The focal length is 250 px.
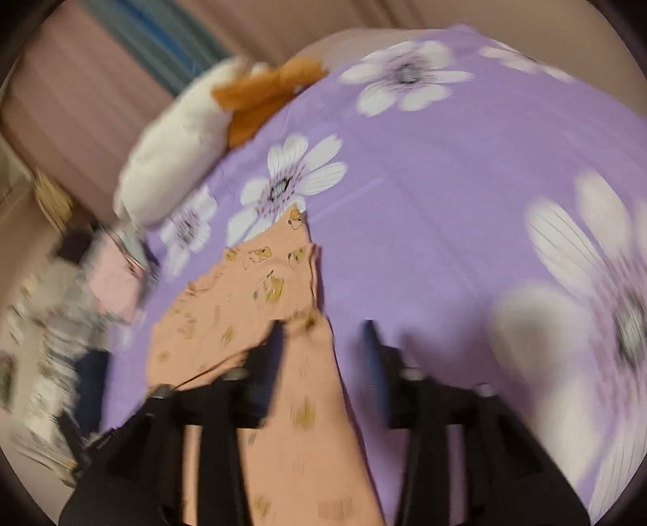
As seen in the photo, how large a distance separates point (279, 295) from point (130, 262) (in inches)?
21.95

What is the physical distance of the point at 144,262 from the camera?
55.3 cm

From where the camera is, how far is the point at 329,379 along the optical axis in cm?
18.2

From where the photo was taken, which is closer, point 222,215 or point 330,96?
point 330,96

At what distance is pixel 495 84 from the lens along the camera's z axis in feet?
0.795

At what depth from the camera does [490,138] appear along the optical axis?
0.209 metres

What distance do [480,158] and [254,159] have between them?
0.410m

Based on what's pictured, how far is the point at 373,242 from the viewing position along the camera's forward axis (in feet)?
0.767

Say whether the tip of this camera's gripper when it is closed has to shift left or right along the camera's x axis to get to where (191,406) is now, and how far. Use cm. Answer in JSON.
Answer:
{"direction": "left", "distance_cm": 4.4}

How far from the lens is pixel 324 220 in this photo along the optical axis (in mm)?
289

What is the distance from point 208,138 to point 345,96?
0.294m

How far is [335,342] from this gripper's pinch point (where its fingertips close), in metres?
0.077

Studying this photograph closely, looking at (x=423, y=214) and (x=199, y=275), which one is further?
(x=199, y=275)

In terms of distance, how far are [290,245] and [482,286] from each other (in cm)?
21.1

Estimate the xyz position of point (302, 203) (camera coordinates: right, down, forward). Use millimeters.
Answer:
(-30, -85, 333)

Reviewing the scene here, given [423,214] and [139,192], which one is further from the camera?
[139,192]

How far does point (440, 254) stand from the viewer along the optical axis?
18.8 centimetres

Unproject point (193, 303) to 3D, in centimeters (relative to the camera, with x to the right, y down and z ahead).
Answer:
(-21.7, 6.3, 36.8)

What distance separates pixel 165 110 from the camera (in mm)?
913

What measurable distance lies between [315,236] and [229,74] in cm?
45.0

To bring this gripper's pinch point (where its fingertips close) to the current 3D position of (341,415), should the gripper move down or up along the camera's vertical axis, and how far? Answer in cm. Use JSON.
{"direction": "down", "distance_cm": 7.5}

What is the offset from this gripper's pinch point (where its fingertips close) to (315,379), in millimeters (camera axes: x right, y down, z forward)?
(-9, 56, 58)

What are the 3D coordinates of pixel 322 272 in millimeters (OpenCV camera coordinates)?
(-2, 7, 250)

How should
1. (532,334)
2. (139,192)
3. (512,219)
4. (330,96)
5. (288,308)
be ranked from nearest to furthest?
(532,334), (512,219), (288,308), (330,96), (139,192)

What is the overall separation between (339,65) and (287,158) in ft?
1.080

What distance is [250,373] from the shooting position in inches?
3.08

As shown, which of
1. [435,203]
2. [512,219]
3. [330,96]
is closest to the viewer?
[512,219]
